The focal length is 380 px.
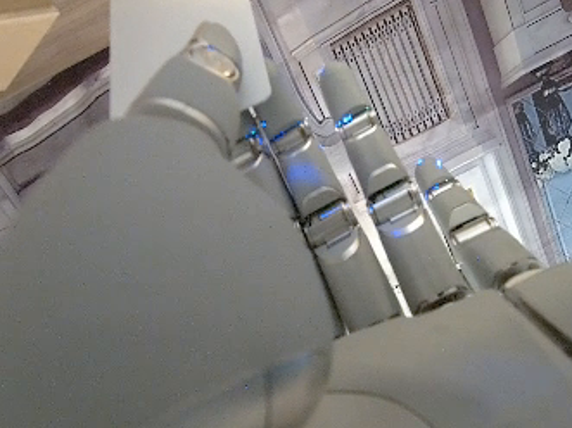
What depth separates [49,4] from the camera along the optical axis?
0.794 ft

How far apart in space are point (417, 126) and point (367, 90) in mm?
107

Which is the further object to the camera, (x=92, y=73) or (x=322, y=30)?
(x=92, y=73)

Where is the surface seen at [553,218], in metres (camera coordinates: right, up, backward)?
(0.505, -0.007, -0.672)

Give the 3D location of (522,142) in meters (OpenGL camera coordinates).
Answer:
(0.421, 0.117, -0.641)

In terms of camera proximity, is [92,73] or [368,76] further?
[92,73]

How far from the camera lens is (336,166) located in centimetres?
71.0

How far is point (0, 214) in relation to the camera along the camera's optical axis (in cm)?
87.5

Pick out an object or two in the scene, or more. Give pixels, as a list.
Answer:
- white card [182,16]

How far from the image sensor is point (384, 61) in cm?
64.1

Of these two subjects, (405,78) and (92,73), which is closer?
(405,78)

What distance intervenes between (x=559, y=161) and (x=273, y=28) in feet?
1.788

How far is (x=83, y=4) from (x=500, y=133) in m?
0.646

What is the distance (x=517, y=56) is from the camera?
60.3 centimetres

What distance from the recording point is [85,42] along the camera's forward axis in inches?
25.43

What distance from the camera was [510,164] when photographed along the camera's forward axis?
2.153 feet

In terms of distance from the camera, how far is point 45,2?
24.1 centimetres

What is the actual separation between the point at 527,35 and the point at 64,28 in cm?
68.9
